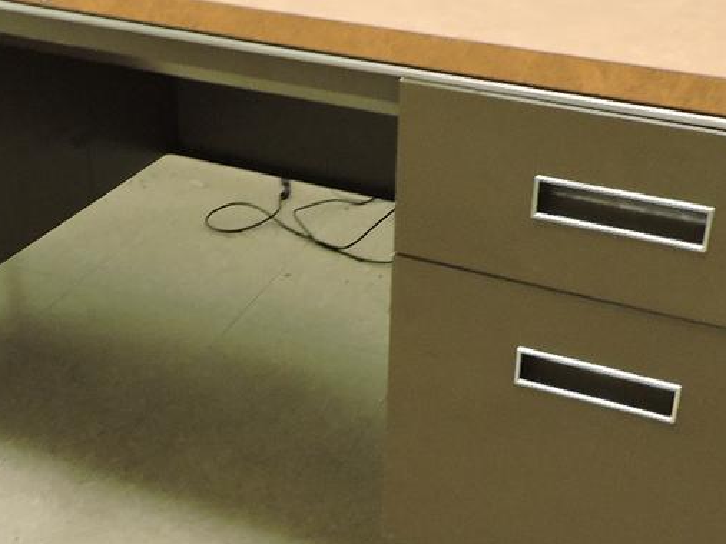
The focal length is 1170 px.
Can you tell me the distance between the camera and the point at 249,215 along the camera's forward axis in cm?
247

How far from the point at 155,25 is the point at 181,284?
3.71 feet

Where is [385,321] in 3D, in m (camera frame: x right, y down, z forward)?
(0.04, 0.09, 2.11)

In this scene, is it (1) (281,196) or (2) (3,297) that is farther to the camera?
(1) (281,196)

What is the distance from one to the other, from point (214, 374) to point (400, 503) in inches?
30.7

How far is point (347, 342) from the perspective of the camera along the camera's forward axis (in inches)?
79.9

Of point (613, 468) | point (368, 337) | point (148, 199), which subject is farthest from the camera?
point (148, 199)

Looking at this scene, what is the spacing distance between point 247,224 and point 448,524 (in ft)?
4.34

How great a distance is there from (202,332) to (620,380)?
110 centimetres

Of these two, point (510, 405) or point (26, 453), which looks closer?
point (510, 405)

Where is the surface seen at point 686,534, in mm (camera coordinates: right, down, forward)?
(294, 240, 1089)

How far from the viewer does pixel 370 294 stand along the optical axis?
2.18m

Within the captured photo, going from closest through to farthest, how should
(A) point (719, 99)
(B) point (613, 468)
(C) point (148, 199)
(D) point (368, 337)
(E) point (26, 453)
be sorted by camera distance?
1. (A) point (719, 99)
2. (B) point (613, 468)
3. (E) point (26, 453)
4. (D) point (368, 337)
5. (C) point (148, 199)

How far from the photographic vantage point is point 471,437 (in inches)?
45.0

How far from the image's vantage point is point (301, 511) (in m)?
1.64

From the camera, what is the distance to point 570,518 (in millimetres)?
1134

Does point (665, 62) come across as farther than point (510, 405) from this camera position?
No

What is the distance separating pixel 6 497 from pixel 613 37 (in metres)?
1.11

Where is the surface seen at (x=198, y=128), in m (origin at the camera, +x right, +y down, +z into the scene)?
(-0.29, -0.25, 2.03)

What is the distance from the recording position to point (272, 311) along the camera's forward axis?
6.94 feet

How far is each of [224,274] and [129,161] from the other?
1.08 feet

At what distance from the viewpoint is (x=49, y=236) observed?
2.35 meters

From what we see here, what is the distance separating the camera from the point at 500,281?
1.06 metres
